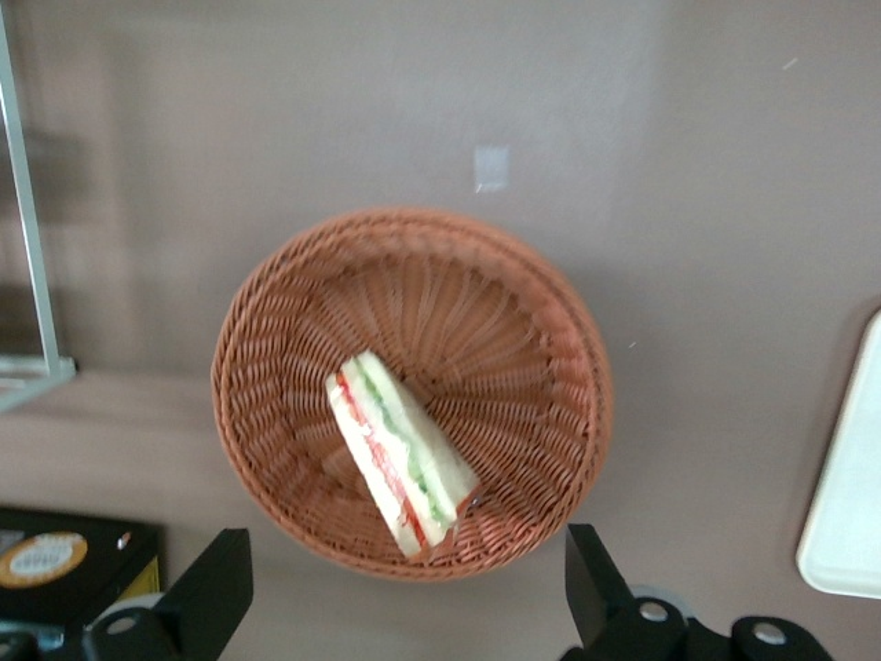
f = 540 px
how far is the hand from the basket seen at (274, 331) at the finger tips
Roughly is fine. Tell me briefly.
My estimate: 290 mm.

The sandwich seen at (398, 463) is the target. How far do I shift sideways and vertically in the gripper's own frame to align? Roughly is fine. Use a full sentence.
It's 18 mm to the left and 66 mm down in the gripper's frame.

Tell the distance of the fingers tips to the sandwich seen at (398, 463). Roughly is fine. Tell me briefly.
Around 206 mm to the sandwich seen at (398, 463).

